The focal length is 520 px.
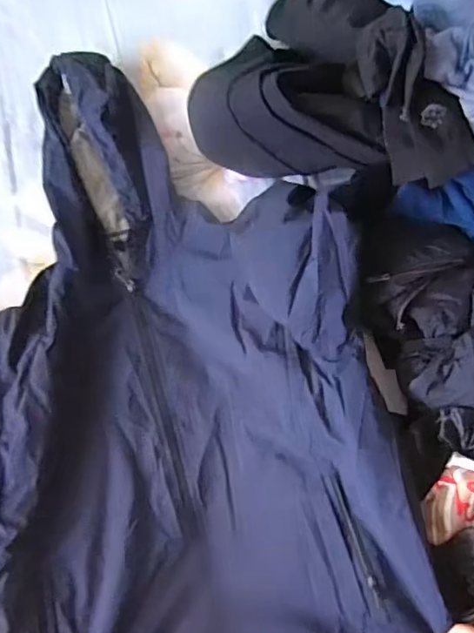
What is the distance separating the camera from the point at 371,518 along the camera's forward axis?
56.9 cm

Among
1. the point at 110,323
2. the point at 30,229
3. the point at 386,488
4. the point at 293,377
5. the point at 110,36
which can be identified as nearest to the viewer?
the point at 386,488

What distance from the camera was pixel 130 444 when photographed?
2.130 feet

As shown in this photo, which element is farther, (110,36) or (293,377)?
(110,36)

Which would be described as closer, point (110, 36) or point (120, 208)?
point (120, 208)

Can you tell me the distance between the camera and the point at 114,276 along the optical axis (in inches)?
28.65

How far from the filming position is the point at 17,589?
0.557 m

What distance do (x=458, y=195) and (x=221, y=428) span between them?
0.418 m

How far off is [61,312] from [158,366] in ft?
0.429

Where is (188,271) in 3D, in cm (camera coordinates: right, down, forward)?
(-6.1, -5.4, 72.1)

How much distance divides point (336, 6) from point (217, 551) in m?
0.713

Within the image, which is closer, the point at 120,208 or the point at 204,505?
the point at 204,505

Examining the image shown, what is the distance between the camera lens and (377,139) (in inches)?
25.41

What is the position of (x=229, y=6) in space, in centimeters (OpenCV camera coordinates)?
(-0.4, -44.0, 86.1)

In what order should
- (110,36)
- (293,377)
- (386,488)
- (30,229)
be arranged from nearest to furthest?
(386,488)
(293,377)
(30,229)
(110,36)

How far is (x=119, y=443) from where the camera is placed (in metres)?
0.648

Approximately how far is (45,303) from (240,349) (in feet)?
0.801

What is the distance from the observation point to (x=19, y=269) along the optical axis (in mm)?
753

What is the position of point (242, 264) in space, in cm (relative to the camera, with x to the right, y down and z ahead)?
(0.9, -5.8, 65.5)

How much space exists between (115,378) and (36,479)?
0.150m

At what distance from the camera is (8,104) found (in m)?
0.836

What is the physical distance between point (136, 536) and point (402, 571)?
1.032 ft

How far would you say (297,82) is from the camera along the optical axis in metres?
0.627
